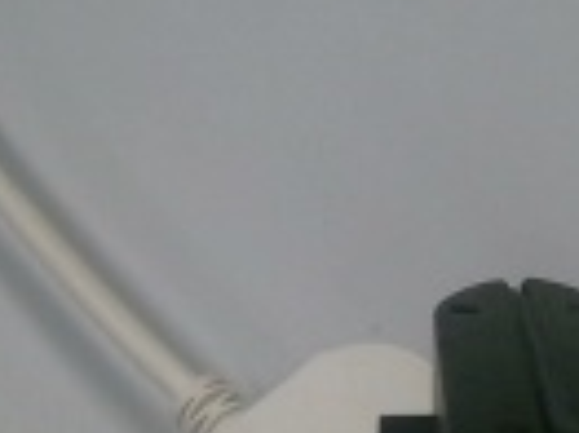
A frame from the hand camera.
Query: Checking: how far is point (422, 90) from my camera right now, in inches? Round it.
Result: 10
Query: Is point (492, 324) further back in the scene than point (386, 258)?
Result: No.
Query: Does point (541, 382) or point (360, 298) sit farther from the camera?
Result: point (360, 298)
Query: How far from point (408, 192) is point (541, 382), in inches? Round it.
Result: 6
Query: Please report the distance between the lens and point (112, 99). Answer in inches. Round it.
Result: 11
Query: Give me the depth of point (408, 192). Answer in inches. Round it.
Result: 9
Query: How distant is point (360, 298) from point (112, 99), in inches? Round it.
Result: 4
